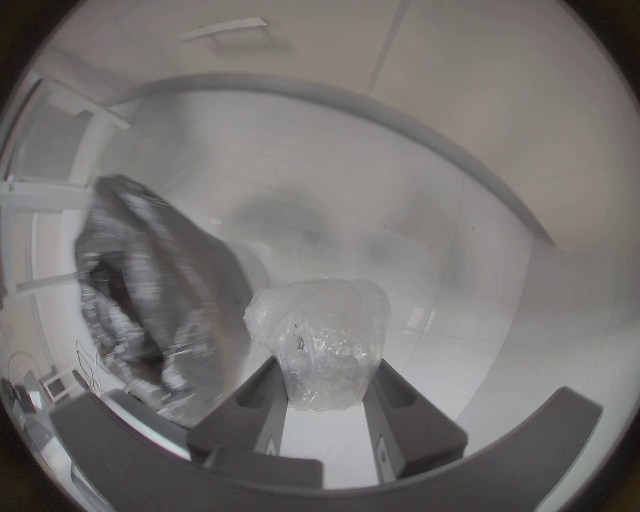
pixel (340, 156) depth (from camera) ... 34.1 centimeters
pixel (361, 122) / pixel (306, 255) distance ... 33.4 centimeters
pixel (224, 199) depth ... 33.3 centimeters
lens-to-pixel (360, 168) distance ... 34.6 centimeters
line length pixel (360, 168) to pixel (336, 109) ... 16.3 centimeters
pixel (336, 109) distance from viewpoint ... 32.9 centimeters
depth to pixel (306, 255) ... 35.6 centimeters
